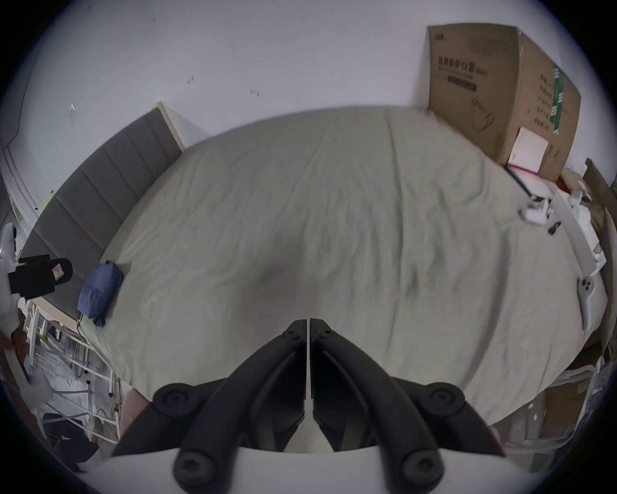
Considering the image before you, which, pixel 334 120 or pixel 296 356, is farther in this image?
pixel 334 120

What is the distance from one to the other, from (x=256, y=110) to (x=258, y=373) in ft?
3.686

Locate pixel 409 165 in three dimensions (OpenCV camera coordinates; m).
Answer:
(0.243, -0.195, 0.387)

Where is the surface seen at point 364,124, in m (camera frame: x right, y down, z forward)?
(0.208, -0.450, 0.580)

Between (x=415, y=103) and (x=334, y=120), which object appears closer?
(x=334, y=120)

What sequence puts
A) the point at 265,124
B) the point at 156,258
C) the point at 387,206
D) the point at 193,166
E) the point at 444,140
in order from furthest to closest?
the point at 265,124 > the point at 193,166 > the point at 444,140 > the point at 156,258 > the point at 387,206

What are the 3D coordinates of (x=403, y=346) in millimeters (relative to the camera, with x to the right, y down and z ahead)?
(114, 120, 189)

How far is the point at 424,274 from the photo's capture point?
0.235 m

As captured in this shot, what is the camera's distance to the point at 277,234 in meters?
0.327

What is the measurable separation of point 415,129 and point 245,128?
2.580 ft

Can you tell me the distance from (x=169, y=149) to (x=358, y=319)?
1.269 meters

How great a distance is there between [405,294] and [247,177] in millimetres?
459

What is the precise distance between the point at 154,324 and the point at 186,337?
0.093 metres

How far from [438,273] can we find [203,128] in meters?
1.294

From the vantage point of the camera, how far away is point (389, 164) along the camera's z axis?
400 millimetres

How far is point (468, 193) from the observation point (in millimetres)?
307

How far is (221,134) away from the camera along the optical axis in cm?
89.0

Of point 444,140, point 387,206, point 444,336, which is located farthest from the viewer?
point 444,140

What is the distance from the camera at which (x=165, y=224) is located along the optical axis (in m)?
0.431

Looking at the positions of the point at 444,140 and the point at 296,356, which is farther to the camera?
the point at 444,140

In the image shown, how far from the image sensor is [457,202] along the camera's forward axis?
29.8 cm

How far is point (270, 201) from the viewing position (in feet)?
1.264

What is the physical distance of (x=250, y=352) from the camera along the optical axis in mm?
216
